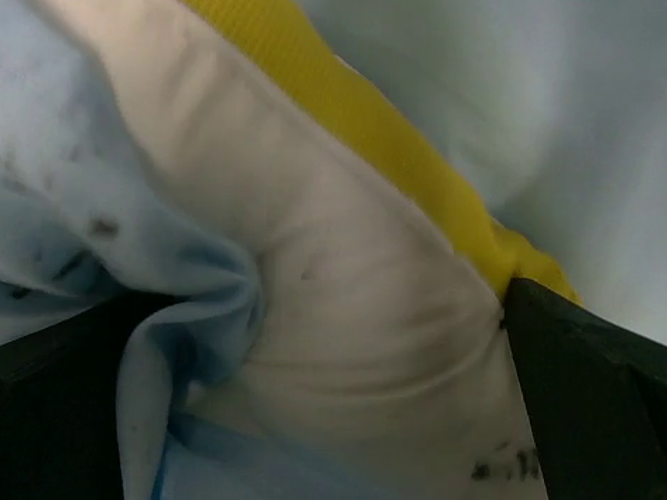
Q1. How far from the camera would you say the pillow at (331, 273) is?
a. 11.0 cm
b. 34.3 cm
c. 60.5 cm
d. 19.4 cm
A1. a. 11.0 cm

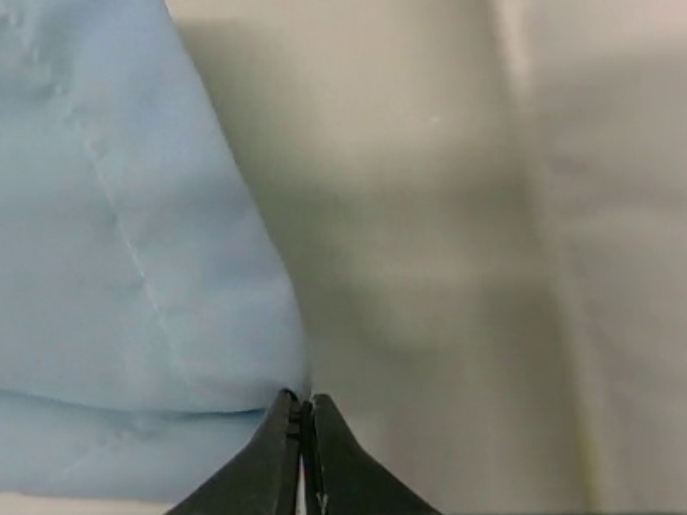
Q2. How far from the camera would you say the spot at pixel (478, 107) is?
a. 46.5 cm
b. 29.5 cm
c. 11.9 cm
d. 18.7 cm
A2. d. 18.7 cm

